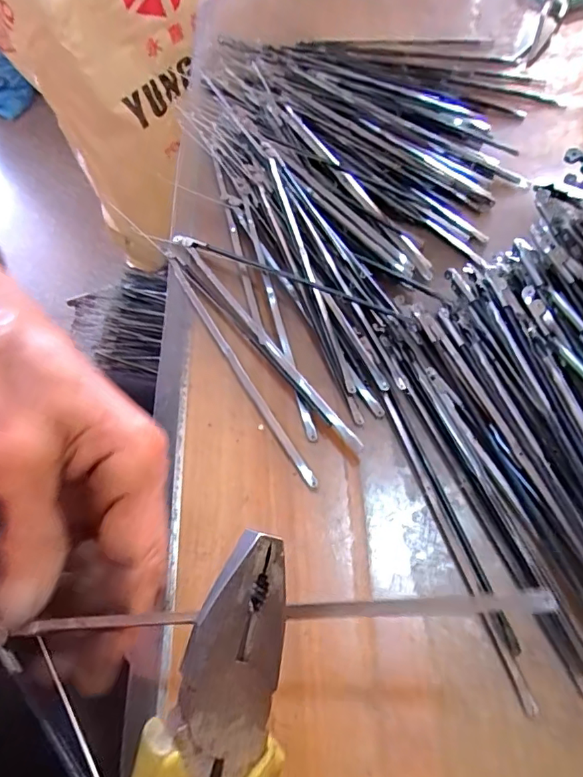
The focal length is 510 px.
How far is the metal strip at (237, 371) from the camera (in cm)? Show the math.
Endpoints: (169, 261), (314, 488)
Actual size ≈ 15.2 cm
Size in pixels = √((314 − 169)² + (488 − 261)²) = 269 px
Depth = focal length × actual size ÷ size in pixels = 510 × 15.2 ÷ 269 = 28.8 cm
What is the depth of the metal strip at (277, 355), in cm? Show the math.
Endpoints: (185, 250), (360, 451)
Actual size ≈ 15.1 cm
Size in pixels = √((360 − 185)² + (451 − 250)²) = 267 px
Depth = focal length × actual size ÷ size in pixels = 510 × 15.1 ÷ 267 = 28.8 cm
